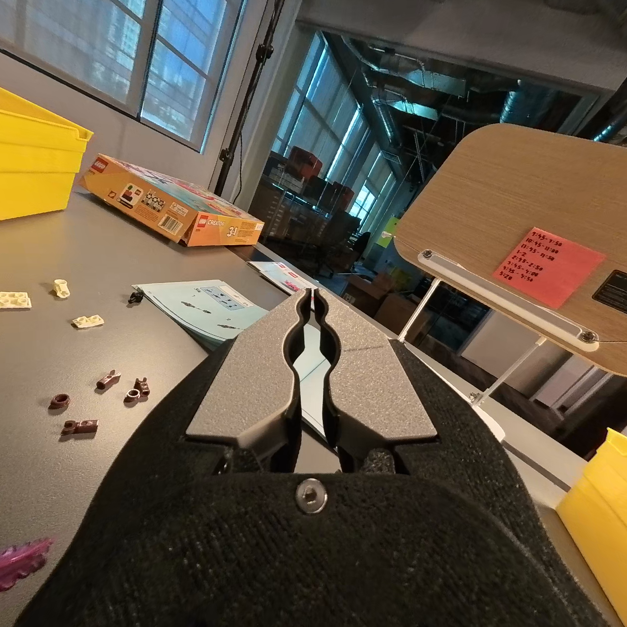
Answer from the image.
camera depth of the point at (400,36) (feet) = 8
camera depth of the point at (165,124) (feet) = 9
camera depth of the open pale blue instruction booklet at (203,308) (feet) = 1
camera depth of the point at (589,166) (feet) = 1
